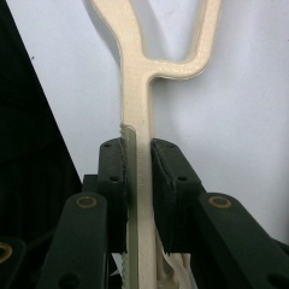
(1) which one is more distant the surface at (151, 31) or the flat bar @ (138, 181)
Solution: the surface at (151, 31)
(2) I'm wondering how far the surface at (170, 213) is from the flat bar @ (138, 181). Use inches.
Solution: 0.8 inches
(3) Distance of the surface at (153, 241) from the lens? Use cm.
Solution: 9.0 centimeters
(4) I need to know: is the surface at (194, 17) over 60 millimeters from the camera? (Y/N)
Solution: Y
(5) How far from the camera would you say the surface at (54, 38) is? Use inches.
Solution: 5.1 inches
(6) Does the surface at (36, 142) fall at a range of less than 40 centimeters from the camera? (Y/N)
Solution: Y
